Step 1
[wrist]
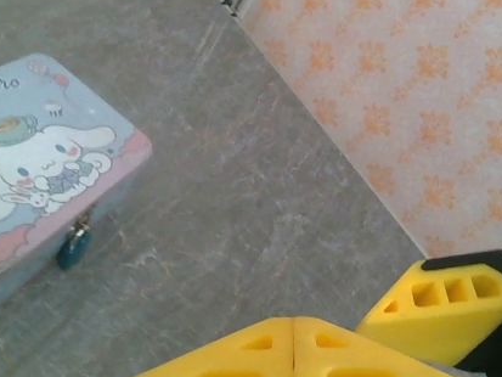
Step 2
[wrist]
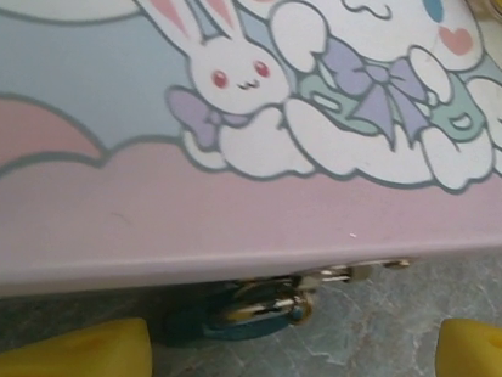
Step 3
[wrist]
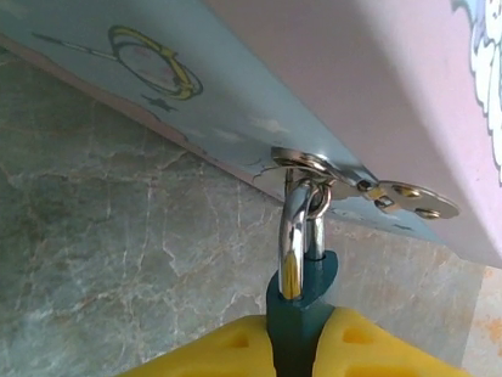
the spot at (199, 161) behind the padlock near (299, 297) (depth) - 5.7 centimetres
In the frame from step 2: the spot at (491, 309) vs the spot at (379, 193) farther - the spot at (491, 309)
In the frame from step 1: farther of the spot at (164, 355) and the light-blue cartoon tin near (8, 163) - the spot at (164, 355)
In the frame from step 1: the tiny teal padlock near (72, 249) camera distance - 37.5 centimetres
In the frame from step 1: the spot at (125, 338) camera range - 38.2 centimetres
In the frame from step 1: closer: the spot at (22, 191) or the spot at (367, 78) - the spot at (22, 191)
